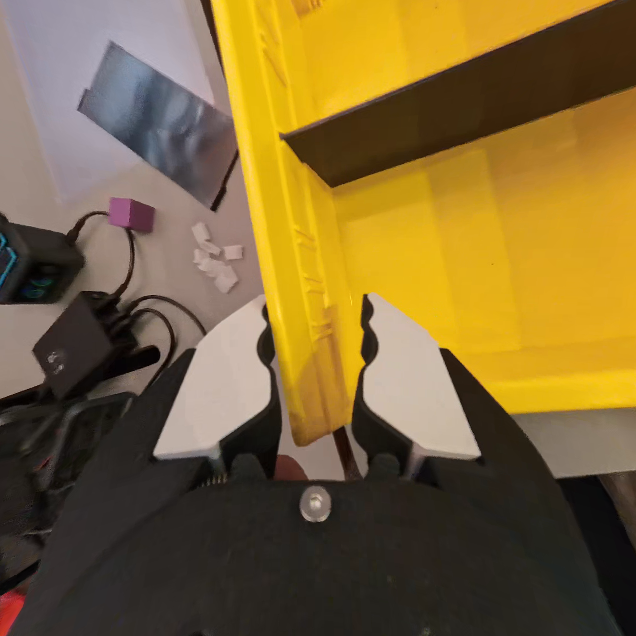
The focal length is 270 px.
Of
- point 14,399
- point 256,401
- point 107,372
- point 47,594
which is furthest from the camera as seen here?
point 14,399

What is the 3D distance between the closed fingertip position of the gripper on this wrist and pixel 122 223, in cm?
21.6

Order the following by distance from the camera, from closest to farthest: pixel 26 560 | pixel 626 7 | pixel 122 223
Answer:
pixel 626 7 < pixel 122 223 < pixel 26 560

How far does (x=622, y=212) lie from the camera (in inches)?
5.82

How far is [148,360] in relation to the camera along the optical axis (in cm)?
27.4

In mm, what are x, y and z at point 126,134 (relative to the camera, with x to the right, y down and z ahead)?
(-188, -181, 263)

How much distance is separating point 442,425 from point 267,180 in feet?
0.36

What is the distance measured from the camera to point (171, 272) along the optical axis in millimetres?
259

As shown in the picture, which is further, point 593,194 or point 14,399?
point 14,399

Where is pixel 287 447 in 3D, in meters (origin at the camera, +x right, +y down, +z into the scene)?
(-0.026, 0.108, 0.223)

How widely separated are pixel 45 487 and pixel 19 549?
2226 mm

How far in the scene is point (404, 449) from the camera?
63mm

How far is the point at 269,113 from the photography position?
12.3 centimetres

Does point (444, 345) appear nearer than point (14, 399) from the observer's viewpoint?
Yes

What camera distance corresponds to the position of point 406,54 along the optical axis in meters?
0.17

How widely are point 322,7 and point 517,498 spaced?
28.7 cm

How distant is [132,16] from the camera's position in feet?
0.83

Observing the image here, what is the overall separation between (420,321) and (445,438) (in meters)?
0.13

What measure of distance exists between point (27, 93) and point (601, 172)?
53.5 centimetres

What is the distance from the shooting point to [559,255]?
158mm

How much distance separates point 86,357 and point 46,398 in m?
0.10

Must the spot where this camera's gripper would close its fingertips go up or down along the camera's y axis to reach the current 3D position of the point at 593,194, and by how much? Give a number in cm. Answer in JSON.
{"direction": "up", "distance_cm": 5.9}

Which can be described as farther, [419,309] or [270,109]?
[419,309]

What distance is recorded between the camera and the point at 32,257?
0.813 ft

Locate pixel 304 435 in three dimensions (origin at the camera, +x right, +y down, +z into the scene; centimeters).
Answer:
(-0.6, 4.9, 11.1)

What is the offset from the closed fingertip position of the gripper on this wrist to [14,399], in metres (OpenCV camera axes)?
(-0.384, 0.113, 0.195)

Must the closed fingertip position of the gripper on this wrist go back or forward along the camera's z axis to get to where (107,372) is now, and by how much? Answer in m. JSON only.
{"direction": "forward", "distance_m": 0.137}
